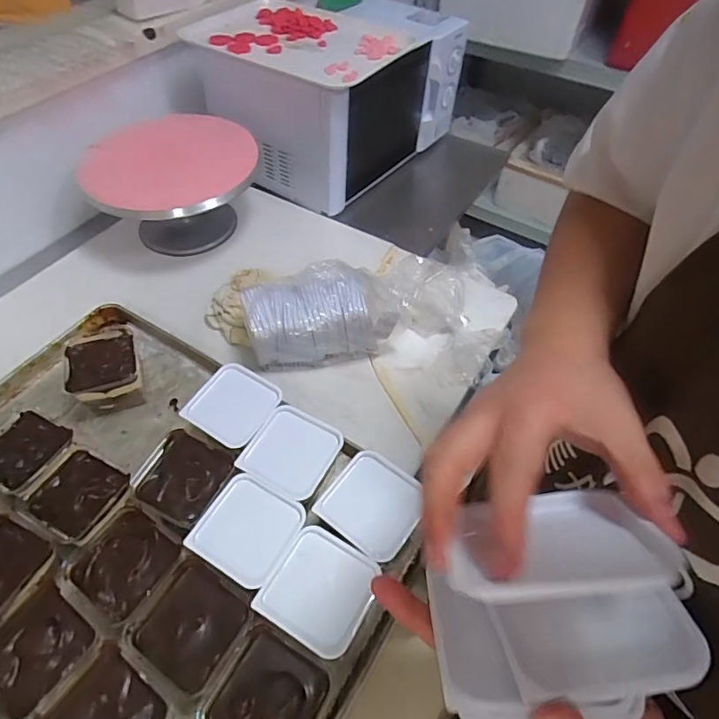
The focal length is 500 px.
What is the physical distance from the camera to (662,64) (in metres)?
0.32

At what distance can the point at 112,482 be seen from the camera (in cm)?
54.9

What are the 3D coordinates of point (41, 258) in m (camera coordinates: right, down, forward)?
(-0.592, -0.189, 0.896)

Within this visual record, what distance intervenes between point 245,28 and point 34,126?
16.50 inches

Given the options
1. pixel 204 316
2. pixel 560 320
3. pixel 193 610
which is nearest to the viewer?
pixel 560 320

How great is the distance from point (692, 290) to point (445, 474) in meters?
0.16

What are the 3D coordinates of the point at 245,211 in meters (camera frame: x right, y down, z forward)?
(-0.221, -0.287, 0.945)

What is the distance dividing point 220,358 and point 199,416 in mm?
180

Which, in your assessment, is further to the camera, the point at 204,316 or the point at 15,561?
the point at 204,316

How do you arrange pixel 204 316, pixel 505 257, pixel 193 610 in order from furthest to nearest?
pixel 505 257
pixel 204 316
pixel 193 610

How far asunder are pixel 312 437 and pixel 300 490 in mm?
66

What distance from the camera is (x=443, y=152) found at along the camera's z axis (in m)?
1.18

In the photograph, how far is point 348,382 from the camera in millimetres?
729

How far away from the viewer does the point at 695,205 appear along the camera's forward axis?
27.3cm

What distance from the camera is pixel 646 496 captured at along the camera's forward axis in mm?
244

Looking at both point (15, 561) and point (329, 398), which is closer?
point (15, 561)

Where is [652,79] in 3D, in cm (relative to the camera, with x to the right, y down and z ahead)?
(19.2, -18.5, 32.8)

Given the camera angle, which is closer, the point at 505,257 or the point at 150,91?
the point at 150,91

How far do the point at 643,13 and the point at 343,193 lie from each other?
114.3cm

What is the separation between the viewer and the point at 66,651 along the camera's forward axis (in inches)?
18.22

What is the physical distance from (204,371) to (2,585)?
33.0cm

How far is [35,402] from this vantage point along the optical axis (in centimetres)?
69.2

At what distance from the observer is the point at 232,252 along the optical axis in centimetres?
88.3
